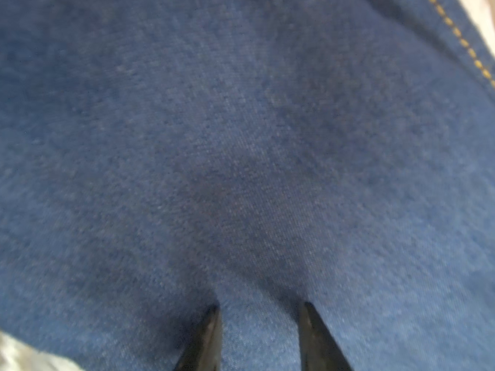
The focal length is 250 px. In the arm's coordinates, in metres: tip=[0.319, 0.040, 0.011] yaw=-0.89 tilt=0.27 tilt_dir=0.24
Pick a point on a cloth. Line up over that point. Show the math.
Cloth: pixel (248, 130)
Spot straight below the gripper: (255, 310)
Offset right in the picture ≈ -0.003 m
Offset up in the picture ≈ 0.067 m
Picture right, in the arm's axes = (cos(yaw), sin(yaw)) = (cos(-0.89), sin(-0.89)) = (0.629, -0.777)
Picture up, in the arm's axes = (-sin(yaw), cos(yaw)) = (0.777, 0.629)
Move = offset right × picture right + offset up × picture up = -0.003 × (0.629, -0.777) + 0.067 × (0.777, 0.629) = (0.050, 0.044) m
Target = tip + move = (0.319, 0.040) + (0.050, 0.044) = (0.369, 0.084) m
Length of the move = √(0.050² + 0.044²) = 0.067 m
Lined up before moving (within 0.02 m)? 0.067 ≥ 0.02, so no
